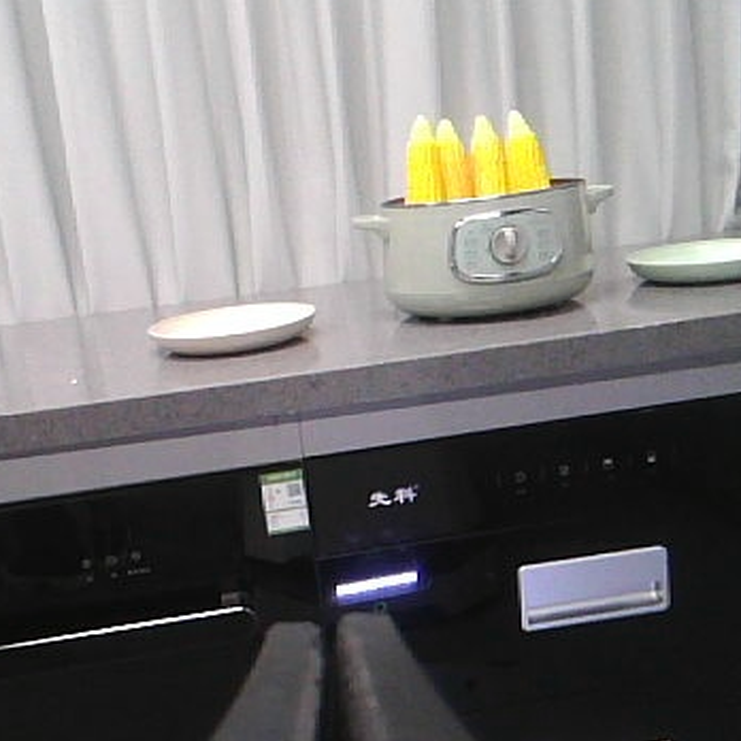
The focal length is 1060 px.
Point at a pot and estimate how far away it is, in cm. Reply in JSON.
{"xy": [512, 252], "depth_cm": 120.4}
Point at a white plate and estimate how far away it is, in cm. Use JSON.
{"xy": [175, 337], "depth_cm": 126.7}
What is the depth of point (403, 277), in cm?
128.3
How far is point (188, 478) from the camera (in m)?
1.085
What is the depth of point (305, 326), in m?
1.295
